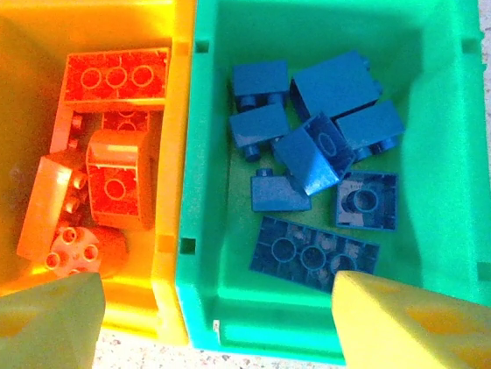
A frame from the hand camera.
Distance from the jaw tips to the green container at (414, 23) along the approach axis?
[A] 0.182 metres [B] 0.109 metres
B
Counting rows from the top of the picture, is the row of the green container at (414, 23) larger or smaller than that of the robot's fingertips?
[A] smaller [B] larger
A
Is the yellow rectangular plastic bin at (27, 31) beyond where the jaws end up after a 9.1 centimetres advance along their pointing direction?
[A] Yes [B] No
A
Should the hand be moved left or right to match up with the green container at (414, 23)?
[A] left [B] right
B
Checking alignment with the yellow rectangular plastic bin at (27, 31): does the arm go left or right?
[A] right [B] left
B
